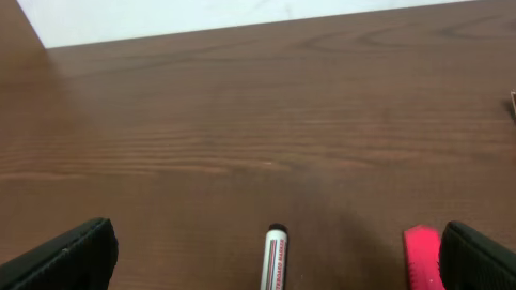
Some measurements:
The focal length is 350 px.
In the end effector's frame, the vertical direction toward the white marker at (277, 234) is down.
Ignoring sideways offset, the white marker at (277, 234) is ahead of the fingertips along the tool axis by 4.8 in.
